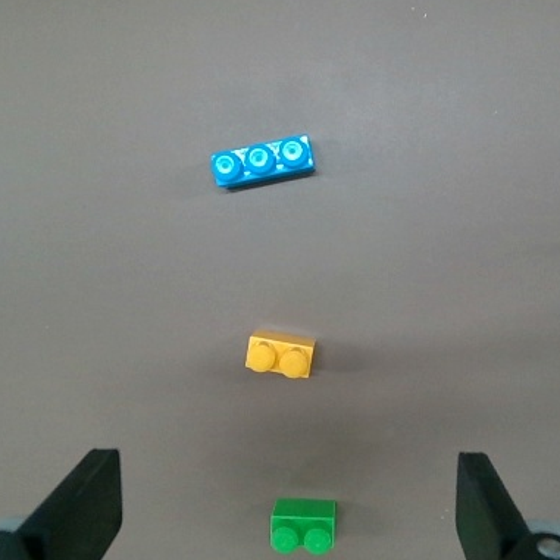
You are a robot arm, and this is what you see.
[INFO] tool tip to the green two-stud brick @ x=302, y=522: 44.2cm
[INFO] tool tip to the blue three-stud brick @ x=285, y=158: 39.8cm
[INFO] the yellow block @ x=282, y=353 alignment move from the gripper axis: left by 3.4cm, then down by 7.2cm
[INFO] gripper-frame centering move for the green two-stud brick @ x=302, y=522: left by 1.6cm, then down by 23.9cm
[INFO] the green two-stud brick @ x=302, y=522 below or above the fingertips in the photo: below
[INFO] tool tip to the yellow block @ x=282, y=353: 38.7cm
